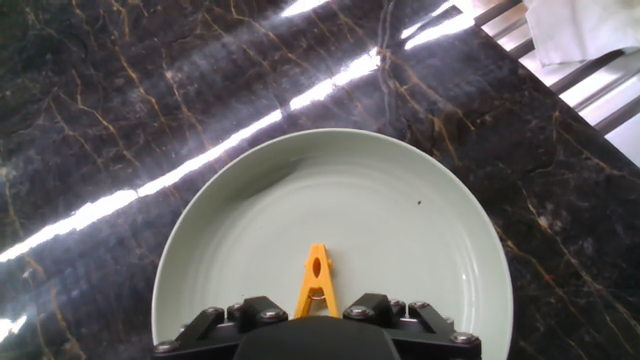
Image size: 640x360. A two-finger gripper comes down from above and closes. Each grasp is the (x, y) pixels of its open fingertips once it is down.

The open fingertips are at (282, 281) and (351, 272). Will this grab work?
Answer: Yes

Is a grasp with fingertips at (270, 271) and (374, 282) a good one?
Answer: Yes

